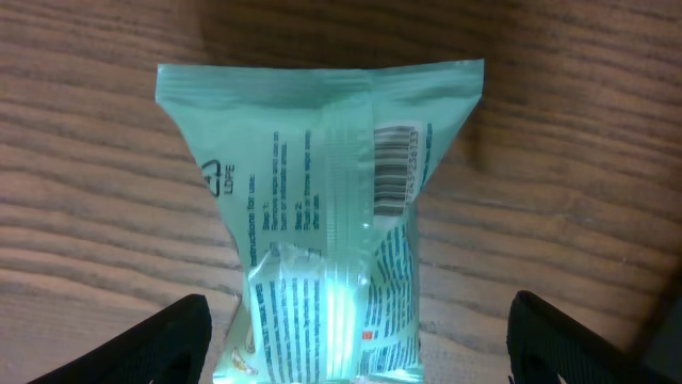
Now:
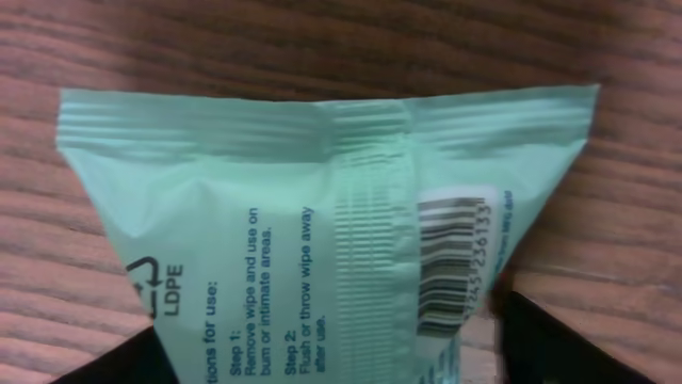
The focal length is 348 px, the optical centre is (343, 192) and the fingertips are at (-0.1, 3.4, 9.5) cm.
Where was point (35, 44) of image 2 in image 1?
[125, 40]
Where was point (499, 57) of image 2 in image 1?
[436, 47]
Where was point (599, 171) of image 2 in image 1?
[513, 127]
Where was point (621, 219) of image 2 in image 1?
[532, 163]
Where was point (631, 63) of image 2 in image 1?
[526, 51]
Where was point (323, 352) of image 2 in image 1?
[317, 216]
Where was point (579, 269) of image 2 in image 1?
[506, 202]
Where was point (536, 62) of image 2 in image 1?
[462, 50]
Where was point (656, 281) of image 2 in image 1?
[563, 211]
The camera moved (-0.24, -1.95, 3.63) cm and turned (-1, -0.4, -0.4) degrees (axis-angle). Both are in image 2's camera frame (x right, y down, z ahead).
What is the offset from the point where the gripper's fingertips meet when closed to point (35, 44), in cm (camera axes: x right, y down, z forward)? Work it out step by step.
Match in image 1: (125, 40)
Lens distortion: small
Corrected for the turn = (125, 40) rotated by (1, 0.4, 0.4) degrees = (128, 32)
Disparity in x = 128 − 35 = 93 px
Pixels from centre = 128 − 343 = -215 px
Depth = (focal length × move right − pixels from centre × move ahead) ÷ disparity = (348 × (-0.24) − (-215) × 3.63) ÷ 93 = (-83.52 − (-780.45)) ÷ 93 = 696.93 ÷ 93 = 7.5 cm
Right of the camera = (x − centre x) × depth ÷ focal length = (35 − 343) × 7.5 ÷ 348 = -6.6 cm
Down from the camera = (y − centre y) × depth ÷ focal length = (44 − 192) × 7.5 ÷ 348 = -3.2 cm
From the fingertips = (right, down, depth) − fingertips = (-6.6, -3.2, 7.5) − (-0.1, 3.4, 9.5) = (-6.5, -6.6, -2.0) cm
If I closed now, would that point be between the fingertips? no
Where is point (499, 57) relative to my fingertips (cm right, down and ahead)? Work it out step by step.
Match in image 1: (436, 47)
Lens distortion: small
Corrected for the turn = (436, 47) rotated by (1, 0.4, 0.4) degrees = (440, 40)
Disparity in x = 440 − 499 = -59 px
Pixels from centre = 440 − 343 = 97 px
Depth = (focal length × move right − pixels from centre × move ahead) ÷ disparity = (348 × (-0.24) − 97 × 3.63) ÷ (-59) = (-83.52 − 352.11) ÷ (-59) = -435.63 ÷ (-59) = 7.4 cm
Right of the camera = (x − centre x) × depth ÷ focal length = (499 − 343) × 7.4 ÷ 348 = 3.3 cm
Down from the camera = (y − centre y) × depth ÷ focal length = (57 − 192) × 7.4 ÷ 348 = -2.9 cm
From the fingertips = (right, down, depth) − fingertips = (3.3, -2.9, 7.4) − (-0.1, 3.4, 9.5) = (3.4, -6.3, -2.1) cm
If I closed now, would that point be between the fingertips? no
